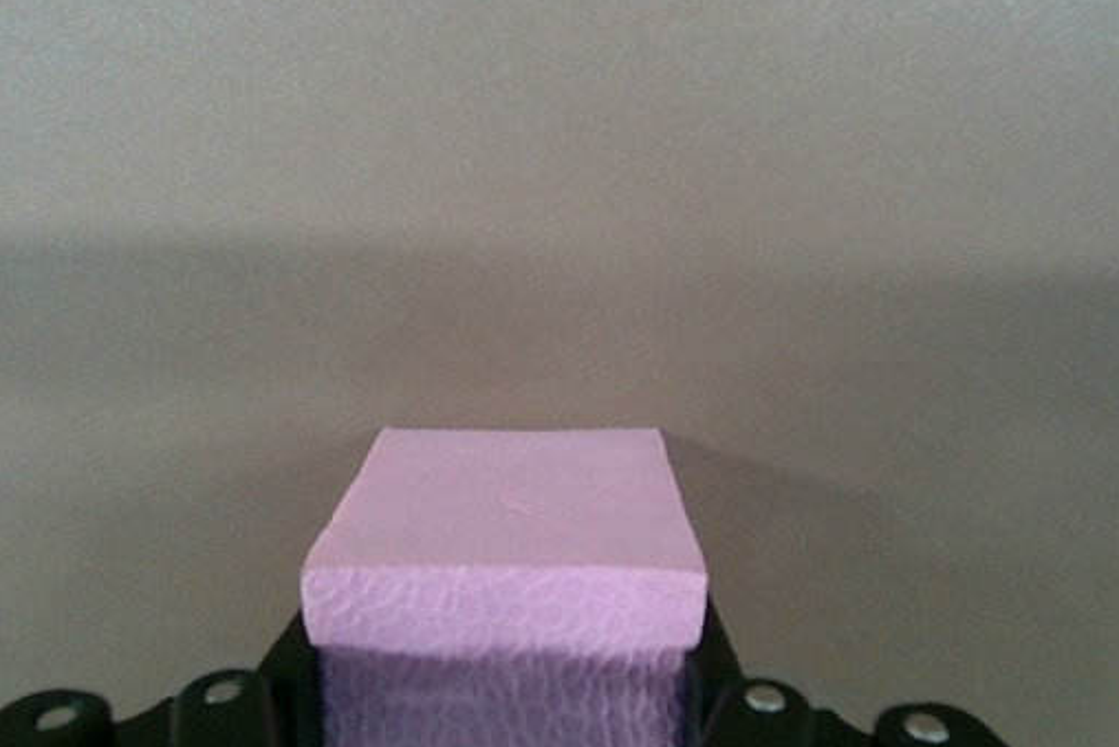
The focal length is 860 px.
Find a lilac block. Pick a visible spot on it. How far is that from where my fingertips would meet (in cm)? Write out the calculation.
Where the fingertips would meet: pixel (515, 641), depth ≈ 16.4 cm
Lilac block: pixel (505, 585), depth ≈ 11.8 cm
Ahead = object depth − fingertip depth = 11.8 − 16.4 = -4.6 cm
Right of the fingertips ≈ 0.2 cm
Down from the fingertips ≈ -2.5 cm
Total distance = √(ahead² + right² + down²) = √((-4.6)² + 0.2² + (-2.5)²) = 5.2 cm
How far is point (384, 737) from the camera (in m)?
0.122
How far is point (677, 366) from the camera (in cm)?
17.4
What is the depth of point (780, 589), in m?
0.185
